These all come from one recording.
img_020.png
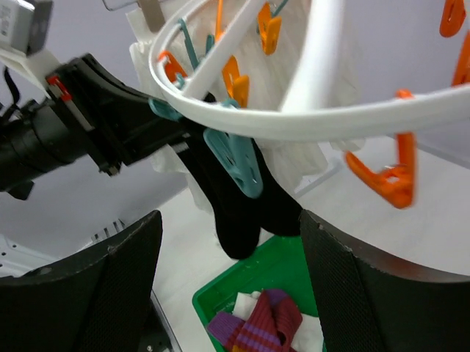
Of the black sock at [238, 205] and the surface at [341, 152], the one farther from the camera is the surface at [341, 152].
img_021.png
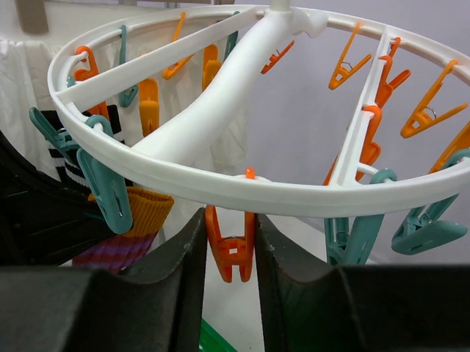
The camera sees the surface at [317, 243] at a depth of 72.5 cm.
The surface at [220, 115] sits 15.8 cm from the camera.
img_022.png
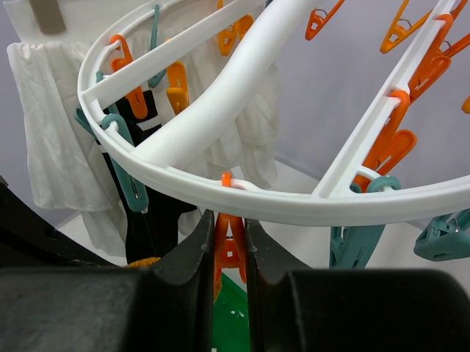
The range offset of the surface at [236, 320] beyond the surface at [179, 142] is 38.1 cm.
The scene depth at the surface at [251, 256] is 8.9 cm.
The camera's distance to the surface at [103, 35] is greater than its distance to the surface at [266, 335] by 18.0 cm.
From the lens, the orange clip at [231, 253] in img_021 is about 14.4 cm away.
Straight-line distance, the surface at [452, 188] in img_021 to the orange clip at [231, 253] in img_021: 10.6 cm.
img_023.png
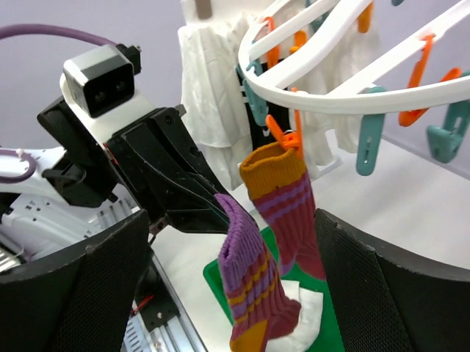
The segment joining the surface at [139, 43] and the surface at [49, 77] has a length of 20.7 cm.
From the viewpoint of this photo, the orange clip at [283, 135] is 26.7 cm away.
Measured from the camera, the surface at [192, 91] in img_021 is 36.9 cm away.
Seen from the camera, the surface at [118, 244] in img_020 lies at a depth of 9.7 cm.
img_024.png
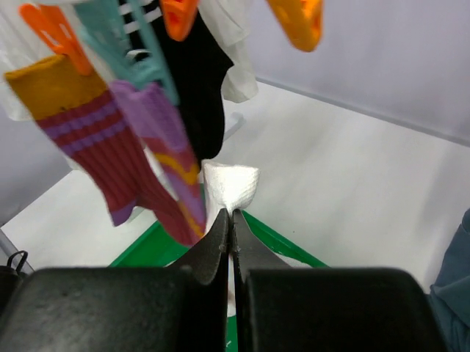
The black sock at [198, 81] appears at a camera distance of 40.6 cm.
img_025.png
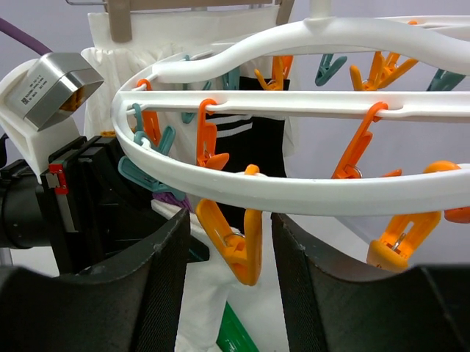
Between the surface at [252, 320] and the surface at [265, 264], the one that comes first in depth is the surface at [252, 320].
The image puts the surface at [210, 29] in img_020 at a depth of 33.3 cm.
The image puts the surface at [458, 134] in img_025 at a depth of 51.0 cm.
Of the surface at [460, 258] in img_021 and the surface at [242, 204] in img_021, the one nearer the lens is the surface at [242, 204] in img_021.
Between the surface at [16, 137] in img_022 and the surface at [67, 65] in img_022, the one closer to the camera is the surface at [67, 65] in img_022.
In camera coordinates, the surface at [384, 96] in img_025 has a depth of 15.4 cm.
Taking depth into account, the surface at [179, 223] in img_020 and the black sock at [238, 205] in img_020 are 43.6 cm apart.
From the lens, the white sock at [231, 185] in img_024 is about 13.8 cm away.
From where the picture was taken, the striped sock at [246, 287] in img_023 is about 19.0 cm away.
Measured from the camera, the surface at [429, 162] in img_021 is 56.5 cm away.
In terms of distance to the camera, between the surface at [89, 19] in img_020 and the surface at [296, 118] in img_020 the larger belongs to the surface at [89, 19] in img_020.
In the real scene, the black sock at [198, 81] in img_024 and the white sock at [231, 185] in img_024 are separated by 30.6 cm, point to point.
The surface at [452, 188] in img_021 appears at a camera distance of 12.8 cm.
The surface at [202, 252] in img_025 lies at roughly 23.1 cm from the camera.
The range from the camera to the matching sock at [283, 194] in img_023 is 27.3 cm.
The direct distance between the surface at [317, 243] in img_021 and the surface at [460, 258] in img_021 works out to 29.7 cm.
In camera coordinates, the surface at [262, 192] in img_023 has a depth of 27.2 cm.
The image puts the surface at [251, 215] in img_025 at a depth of 12.9 cm.
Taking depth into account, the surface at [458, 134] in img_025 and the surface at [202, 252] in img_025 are 53.0 cm apart.
